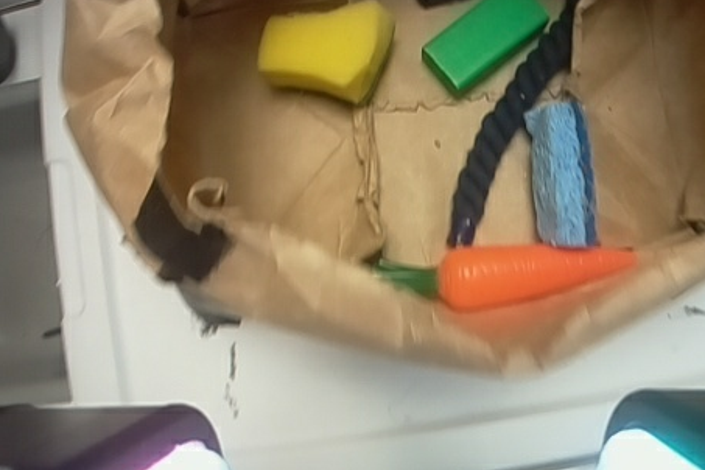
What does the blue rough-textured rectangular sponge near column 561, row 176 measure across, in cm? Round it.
3 centimeters, roughly.
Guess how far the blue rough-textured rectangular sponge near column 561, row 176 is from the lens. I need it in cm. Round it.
It's 23 centimeters away.
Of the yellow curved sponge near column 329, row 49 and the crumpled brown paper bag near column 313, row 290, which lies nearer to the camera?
The crumpled brown paper bag is the nearer one.
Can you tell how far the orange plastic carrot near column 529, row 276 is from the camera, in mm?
Roughly 234 millimeters from the viewpoint.
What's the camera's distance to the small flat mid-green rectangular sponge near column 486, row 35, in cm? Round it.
I'd estimate 25 centimeters.
